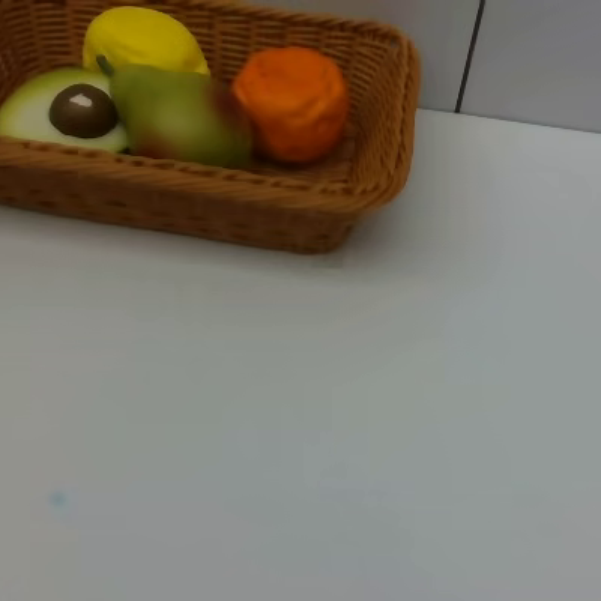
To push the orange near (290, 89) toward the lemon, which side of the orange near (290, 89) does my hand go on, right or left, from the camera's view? right
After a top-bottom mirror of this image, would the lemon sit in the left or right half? left
